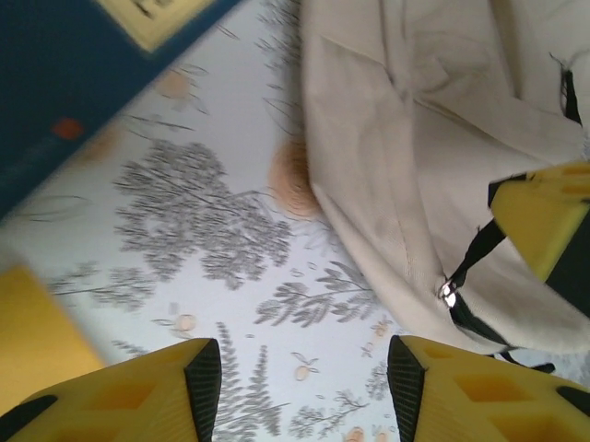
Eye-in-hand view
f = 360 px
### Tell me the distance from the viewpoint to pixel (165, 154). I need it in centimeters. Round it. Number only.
15

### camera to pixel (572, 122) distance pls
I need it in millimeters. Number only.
310

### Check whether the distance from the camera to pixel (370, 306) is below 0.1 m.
No.

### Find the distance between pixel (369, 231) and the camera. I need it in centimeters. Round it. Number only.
18

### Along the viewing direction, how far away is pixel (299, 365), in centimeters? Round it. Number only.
19

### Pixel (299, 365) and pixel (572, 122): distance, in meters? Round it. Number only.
0.31

